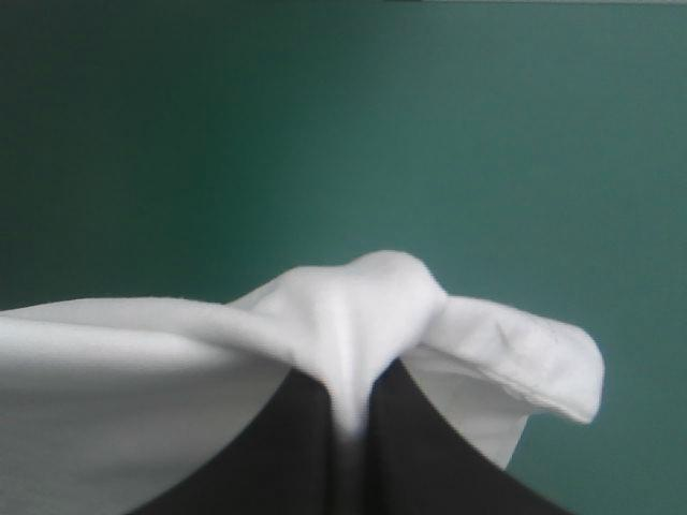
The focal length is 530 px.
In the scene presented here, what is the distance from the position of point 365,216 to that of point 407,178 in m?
0.050

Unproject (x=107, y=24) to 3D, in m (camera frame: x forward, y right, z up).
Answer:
(0.556, -0.243, 0.217)

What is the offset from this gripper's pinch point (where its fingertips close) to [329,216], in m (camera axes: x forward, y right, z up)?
(0.336, -0.013, 0.046)

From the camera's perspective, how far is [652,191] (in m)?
0.438

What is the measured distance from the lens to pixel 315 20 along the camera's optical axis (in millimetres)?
532

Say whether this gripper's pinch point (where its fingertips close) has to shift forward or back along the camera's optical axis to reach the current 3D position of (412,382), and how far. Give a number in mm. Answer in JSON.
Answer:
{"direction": "back", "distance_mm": 27}

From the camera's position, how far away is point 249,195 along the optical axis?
472 mm

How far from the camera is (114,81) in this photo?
1.736 feet

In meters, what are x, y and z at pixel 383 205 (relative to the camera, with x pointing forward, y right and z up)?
(0.458, 0.036, 0.024)

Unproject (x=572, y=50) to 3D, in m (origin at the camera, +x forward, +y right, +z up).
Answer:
(0.487, 0.210, 0.166)

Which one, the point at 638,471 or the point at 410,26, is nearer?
the point at 638,471

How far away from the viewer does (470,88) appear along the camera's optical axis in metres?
0.487

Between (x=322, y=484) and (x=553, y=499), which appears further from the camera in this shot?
(x=553, y=499)

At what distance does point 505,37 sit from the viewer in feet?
1.643

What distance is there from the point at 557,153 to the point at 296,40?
0.270 m

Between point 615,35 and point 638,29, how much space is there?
2.0cm

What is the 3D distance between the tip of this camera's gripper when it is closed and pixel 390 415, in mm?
39

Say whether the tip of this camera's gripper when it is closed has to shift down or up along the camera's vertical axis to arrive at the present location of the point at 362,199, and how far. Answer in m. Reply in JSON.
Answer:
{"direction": "up", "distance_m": 0.061}

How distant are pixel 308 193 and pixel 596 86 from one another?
0.272m

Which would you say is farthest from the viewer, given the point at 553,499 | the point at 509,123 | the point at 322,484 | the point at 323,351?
the point at 509,123

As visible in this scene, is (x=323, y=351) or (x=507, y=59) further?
(x=507, y=59)

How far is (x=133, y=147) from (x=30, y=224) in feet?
0.368

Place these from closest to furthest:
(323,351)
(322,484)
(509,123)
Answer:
(322,484), (323,351), (509,123)

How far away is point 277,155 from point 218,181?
58 millimetres

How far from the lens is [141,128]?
0.506 metres

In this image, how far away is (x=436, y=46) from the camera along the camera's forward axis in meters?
0.507

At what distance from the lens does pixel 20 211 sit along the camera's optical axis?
18.98 inches
